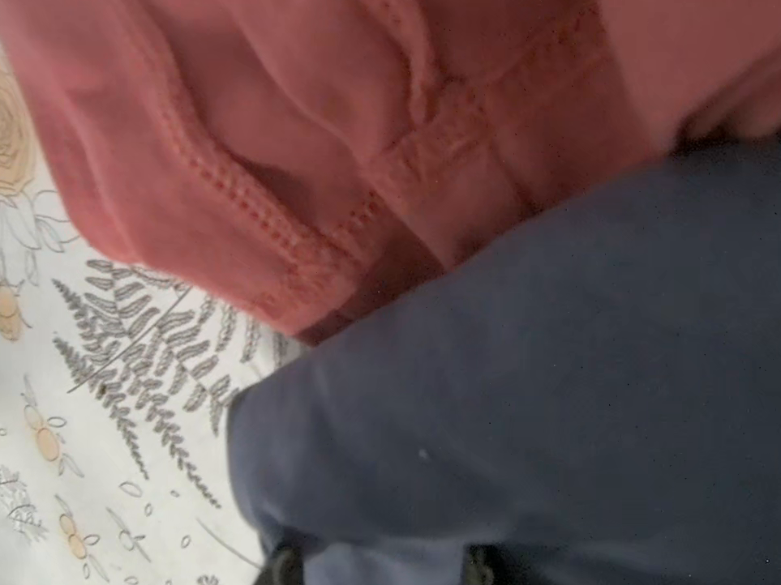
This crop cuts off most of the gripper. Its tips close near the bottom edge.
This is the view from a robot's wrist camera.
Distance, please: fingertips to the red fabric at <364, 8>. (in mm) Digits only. 85
